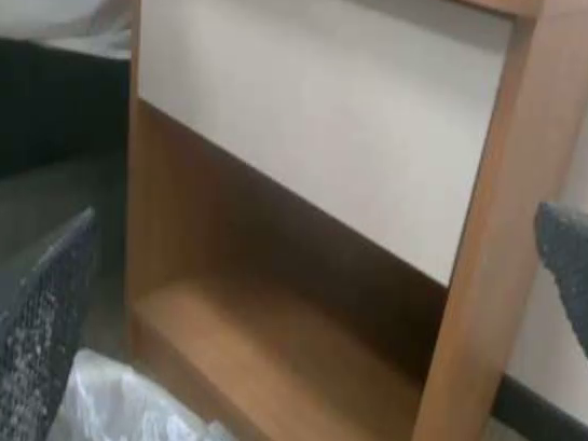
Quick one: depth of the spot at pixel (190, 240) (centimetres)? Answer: 72.9 centimetres
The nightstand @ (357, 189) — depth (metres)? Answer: 0.424 metres
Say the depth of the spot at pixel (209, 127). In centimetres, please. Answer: 51.0 centimetres
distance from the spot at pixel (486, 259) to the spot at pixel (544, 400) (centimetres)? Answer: 37.7 centimetres
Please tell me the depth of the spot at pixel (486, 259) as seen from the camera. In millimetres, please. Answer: 409 millimetres
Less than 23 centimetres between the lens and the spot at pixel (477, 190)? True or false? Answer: false
